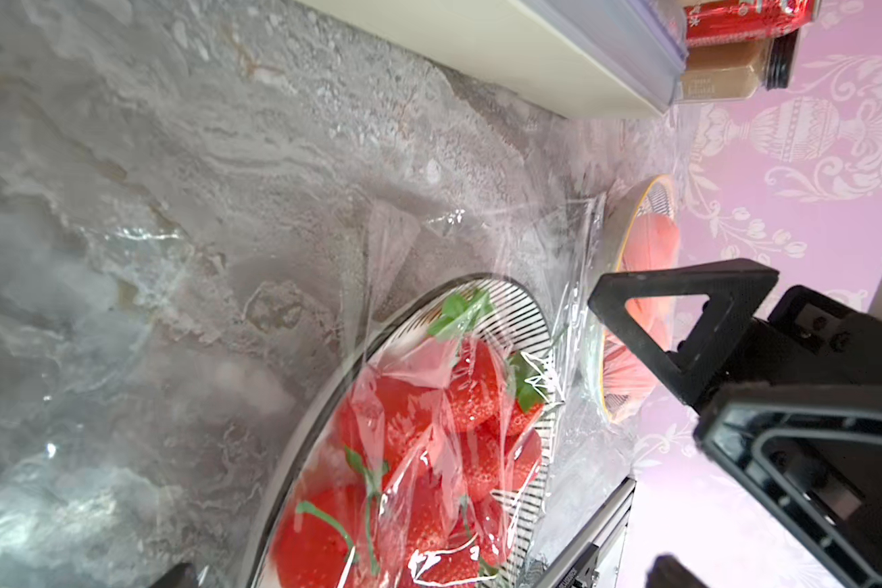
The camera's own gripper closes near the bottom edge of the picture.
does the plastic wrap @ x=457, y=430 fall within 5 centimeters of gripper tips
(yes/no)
No
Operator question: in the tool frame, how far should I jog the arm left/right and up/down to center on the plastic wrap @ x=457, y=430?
Right: 1.3 centimeters / down: 3.1 centimeters
